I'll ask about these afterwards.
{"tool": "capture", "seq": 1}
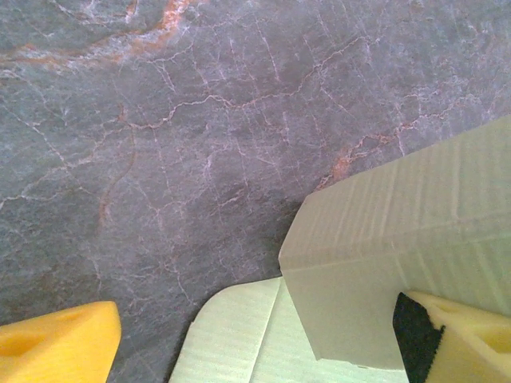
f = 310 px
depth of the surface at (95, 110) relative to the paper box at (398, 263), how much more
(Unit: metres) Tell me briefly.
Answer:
Looks like 0.024m.
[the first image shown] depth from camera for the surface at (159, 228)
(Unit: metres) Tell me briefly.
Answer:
0.123m.
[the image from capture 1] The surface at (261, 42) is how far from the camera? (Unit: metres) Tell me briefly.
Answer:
The surface at (261, 42) sits about 0.154m away.
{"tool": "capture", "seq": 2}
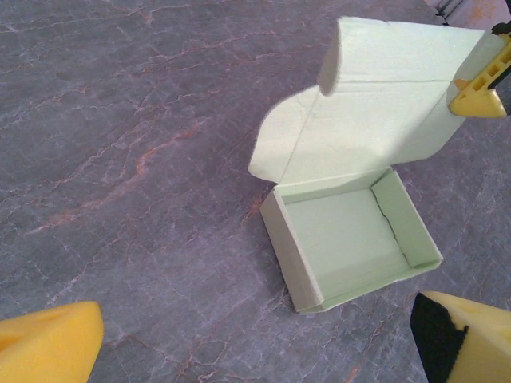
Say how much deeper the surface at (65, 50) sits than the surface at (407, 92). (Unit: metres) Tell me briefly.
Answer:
0.082m, approximately.
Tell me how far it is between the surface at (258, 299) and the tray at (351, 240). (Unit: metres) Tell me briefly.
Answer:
Somewhere around 0.119m.
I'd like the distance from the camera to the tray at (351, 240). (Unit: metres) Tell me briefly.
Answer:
I'd say 0.322m.
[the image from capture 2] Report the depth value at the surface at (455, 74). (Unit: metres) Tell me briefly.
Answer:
0.240m, roughly.
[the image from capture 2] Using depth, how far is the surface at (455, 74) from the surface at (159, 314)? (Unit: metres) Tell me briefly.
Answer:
The distance is about 0.292m.
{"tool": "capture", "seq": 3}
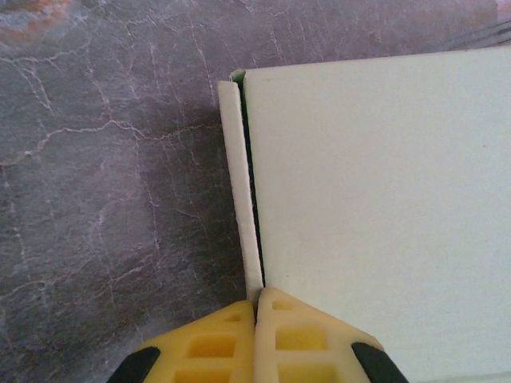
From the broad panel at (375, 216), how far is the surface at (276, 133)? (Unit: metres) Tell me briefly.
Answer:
Just about 0.041m.
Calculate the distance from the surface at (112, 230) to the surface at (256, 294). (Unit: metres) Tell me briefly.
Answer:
My estimate is 0.048m.
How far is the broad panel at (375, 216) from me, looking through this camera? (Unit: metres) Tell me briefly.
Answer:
Estimated at 0.098m.
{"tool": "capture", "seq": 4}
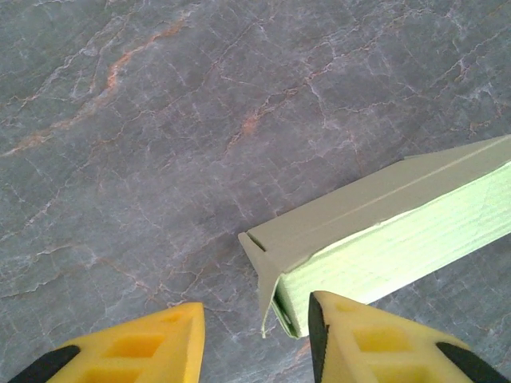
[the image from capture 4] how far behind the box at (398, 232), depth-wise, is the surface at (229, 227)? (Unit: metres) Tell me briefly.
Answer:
Roughly 0.102m farther from the camera.
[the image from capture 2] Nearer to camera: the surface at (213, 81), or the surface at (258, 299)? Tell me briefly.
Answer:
I'd say the surface at (258, 299).
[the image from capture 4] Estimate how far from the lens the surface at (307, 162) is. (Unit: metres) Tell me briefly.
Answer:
It's 0.253m away.
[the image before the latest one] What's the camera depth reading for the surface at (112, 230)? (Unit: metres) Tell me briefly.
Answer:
Close to 0.094m.
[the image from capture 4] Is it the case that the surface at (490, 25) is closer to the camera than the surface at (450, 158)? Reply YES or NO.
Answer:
NO
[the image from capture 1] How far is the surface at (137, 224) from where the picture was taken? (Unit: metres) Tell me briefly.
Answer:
Depth: 0.118m.
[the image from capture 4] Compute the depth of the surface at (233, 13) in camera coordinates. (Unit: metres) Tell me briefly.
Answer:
The depth is 0.259m.
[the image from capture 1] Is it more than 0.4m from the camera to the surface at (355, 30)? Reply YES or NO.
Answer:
NO
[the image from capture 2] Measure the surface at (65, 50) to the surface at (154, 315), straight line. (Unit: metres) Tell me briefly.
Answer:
0.272m or so.
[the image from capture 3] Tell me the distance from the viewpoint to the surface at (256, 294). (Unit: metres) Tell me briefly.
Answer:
It's 0.095m away.
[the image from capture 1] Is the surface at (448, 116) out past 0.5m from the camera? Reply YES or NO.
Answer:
NO
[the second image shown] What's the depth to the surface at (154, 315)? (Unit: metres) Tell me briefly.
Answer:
Looks like 0.236m.
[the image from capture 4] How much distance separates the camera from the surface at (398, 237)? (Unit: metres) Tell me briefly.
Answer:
It's roughly 0.141m from the lens.
